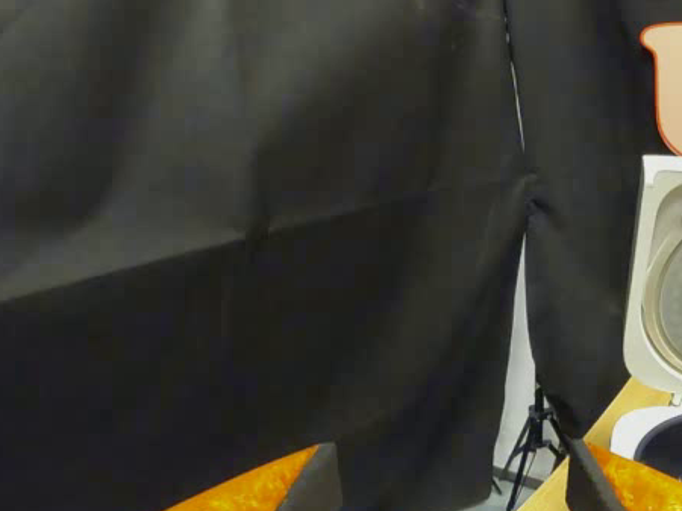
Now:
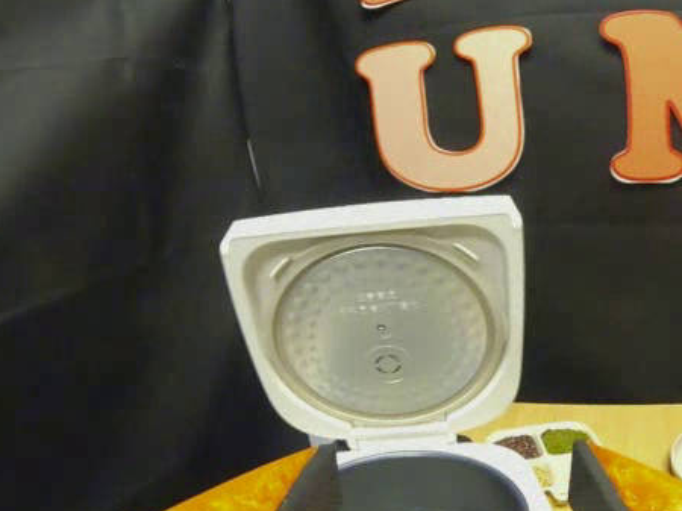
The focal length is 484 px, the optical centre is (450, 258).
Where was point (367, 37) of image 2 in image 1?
[649, 12]
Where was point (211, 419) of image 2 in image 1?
[440, 364]
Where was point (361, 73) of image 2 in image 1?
[645, 45]
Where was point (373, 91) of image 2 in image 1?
[658, 65]
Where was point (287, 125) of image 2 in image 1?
[560, 84]
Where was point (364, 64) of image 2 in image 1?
[649, 37]
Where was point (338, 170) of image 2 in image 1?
[604, 137]
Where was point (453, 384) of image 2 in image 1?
out of view
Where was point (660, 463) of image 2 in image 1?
out of view
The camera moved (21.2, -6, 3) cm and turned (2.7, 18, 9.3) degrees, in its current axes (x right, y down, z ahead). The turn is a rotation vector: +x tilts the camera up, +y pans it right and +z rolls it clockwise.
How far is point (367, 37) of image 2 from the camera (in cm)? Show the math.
Same point in image 1: (649, 12)
Lens distortion: too large to triangulate
Depth ≈ 84.7 cm
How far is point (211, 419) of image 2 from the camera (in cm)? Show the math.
Same point in image 1: (440, 364)
Lens distortion: too large to triangulate
Depth ≈ 82.9 cm
